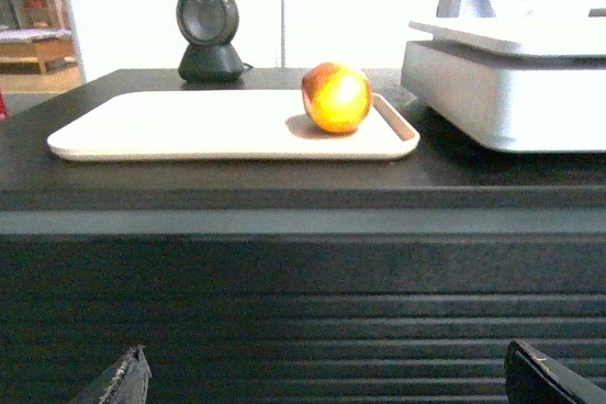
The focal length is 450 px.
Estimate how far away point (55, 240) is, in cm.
32.6
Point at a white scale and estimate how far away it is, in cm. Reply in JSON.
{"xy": [516, 88], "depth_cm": 29.6}
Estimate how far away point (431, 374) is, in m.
0.377
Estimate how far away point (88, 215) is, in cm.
31.9
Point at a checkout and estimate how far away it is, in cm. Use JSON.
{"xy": [275, 306], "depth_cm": 34.4}
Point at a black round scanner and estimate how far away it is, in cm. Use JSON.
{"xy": [209, 31], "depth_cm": 65.9}
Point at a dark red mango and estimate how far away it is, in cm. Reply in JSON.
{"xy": [335, 97], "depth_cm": 38.2}
